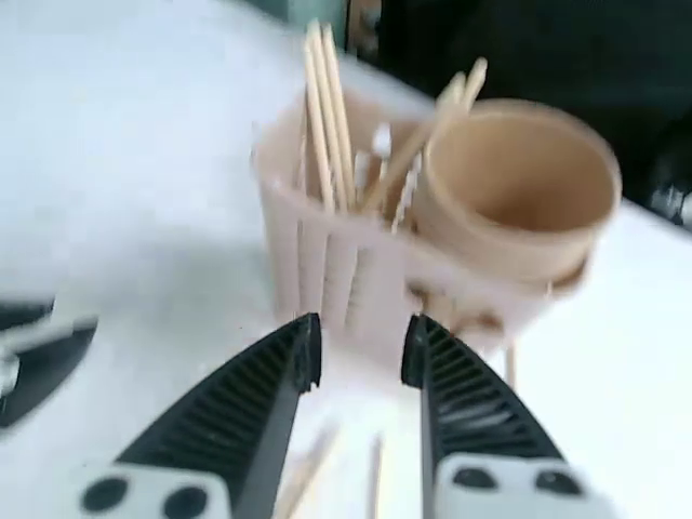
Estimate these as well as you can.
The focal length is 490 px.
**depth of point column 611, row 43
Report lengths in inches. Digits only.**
17.5

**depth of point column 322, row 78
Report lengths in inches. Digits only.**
8.6

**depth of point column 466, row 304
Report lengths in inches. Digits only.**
8.1

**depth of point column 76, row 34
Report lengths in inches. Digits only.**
17.9

